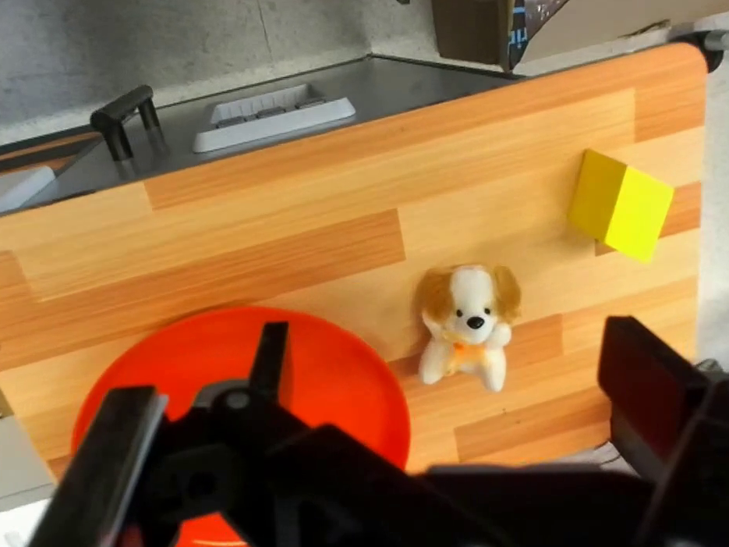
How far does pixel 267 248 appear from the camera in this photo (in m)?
0.291

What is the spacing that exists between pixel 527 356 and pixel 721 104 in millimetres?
852

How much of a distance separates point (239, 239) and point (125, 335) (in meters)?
0.079

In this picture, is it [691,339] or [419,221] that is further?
[691,339]

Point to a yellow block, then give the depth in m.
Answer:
[620,207], 0.279 m

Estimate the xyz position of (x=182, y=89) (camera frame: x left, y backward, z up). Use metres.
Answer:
(0.256, -0.805, 0.260)

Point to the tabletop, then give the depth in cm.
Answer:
(226, 229), 28.3 cm

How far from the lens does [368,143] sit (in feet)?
0.927

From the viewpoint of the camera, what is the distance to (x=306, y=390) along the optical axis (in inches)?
12.67

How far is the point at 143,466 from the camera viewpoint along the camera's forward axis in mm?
92

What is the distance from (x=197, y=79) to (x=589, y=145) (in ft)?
2.120

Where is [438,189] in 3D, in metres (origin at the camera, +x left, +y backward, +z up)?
(-0.038, -0.297, 0.044)

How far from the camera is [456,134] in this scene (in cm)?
28.9

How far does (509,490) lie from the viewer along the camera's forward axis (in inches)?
3.52

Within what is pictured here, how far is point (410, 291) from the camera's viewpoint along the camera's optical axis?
0.315 meters

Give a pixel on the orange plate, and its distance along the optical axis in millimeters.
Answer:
(339, 385), 322 millimeters

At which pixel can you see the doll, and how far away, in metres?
(468, 328), 0.306 metres

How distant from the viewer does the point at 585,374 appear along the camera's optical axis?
0.359 meters

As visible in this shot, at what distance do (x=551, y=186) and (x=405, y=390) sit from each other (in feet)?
0.465

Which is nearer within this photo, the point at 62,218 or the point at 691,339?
the point at 62,218

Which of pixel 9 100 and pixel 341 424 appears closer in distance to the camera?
pixel 341 424
